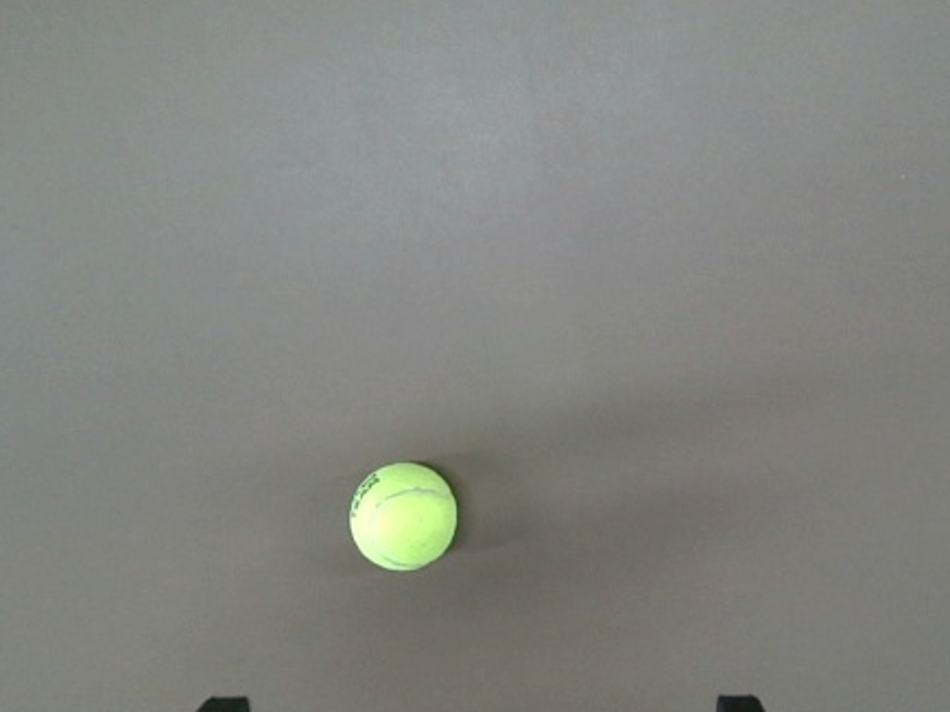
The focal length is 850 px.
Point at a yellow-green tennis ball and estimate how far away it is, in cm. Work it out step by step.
Location: (405, 503)
Edge pixels: (350, 516), (455, 516)
Apparent span = 455 − 350 = 105 px
Physical span ≈ 6.3 cm
Distance from the camera = focal length × physical span / apparent span = 850 × 6.3 / 105 = 51.0 cm
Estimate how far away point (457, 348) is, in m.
0.545
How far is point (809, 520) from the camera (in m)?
0.573
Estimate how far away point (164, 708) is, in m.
0.589
